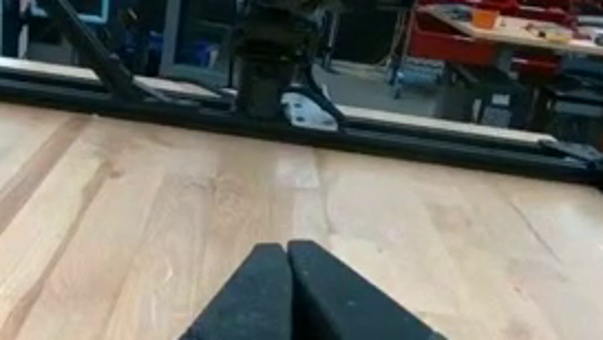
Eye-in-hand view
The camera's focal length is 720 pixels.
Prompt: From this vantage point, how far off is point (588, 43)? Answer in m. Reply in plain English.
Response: It's about 3.11 m away.

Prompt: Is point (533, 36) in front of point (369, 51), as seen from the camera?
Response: yep

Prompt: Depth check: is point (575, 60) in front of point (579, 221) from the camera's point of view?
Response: nope

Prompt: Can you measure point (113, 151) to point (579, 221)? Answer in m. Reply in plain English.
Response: That's roughly 0.43 m.

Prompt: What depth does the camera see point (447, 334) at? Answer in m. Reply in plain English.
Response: About 0.46 m.

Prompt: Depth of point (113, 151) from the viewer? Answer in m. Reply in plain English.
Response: About 0.65 m.

